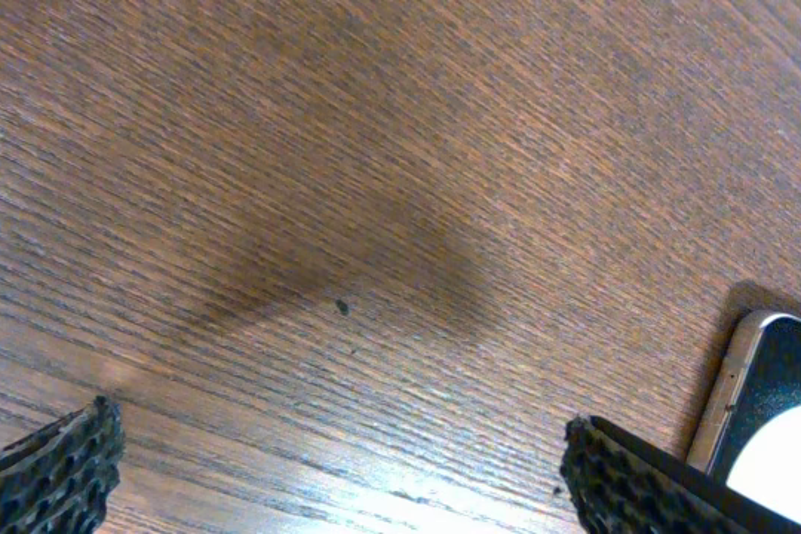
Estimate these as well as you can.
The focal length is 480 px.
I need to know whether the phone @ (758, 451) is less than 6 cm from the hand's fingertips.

No

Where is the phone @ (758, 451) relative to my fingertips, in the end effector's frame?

Right: 11.5 cm, then down: 3.3 cm, then forward: 2.7 cm

